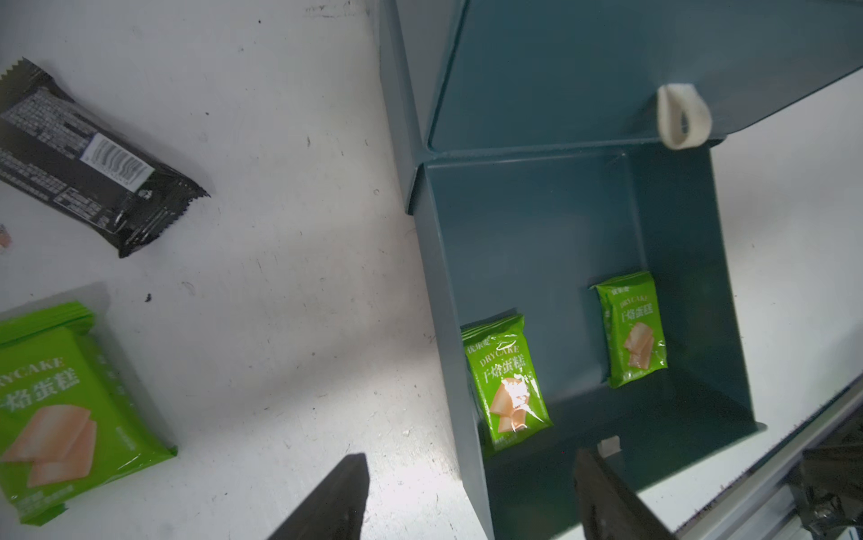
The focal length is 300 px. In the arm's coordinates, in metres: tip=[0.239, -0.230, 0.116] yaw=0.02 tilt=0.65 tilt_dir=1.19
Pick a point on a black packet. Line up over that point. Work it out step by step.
Black packet: pixel (88, 158)
Where the gripper would land: (396, 382)
Gap right in the picture: about -0.152 m
Gap up in the picture: about 0.108 m
Picture right, in the arm's axes = (cos(yaw), sin(yaw)) = (cos(0.02), sin(0.02)) = (1.000, 0.020)
Picture up, in the arm's axes = (-sin(yaw), cos(yaw)) = (-0.020, 1.000)
Move = gap right * picture right + gap up * picture up = -0.152 * (1.000, 0.020) + 0.108 * (-0.020, 1.000) = (-0.154, 0.105) m
Target = tip + move = (0.239, -0.230) + (-0.154, 0.105) = (0.085, -0.125) m
Length of the move = sqrt((-0.154)^2 + 0.105^2) = 0.186 m
Lined up before the move (within 0.02 m)? 0.186 >= 0.02, so no
